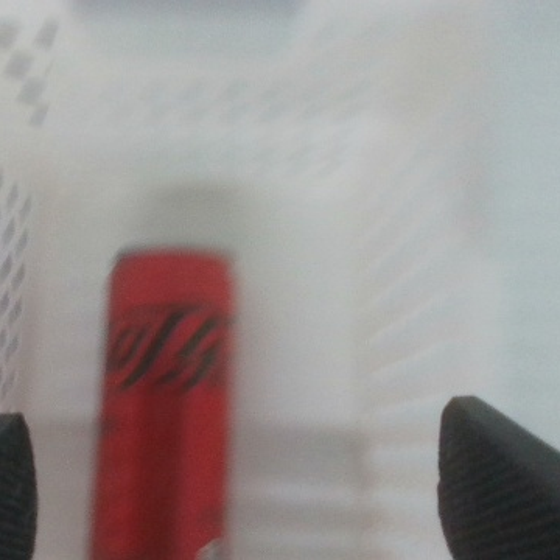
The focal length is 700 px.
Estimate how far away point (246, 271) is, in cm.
31.7
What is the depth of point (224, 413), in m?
0.265
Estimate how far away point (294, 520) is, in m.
0.293
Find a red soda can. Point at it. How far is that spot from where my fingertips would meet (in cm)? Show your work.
Where the fingertips would meet: pixel (243, 462), depth ≈ 11.9 cm
Red soda can: pixel (164, 414), depth ≈ 25.7 cm
Forward = object depth − fingertip depth = 25.7 − 11.9 = 13.8 cm
Right of the fingertips ≈ -2.4 cm
Down from the fingertips ≈ 1.8 cm
Total distance = √(forward² + right² + down²) = √(13.8² + (-2.4)² + 1.8²) = 14.1 cm
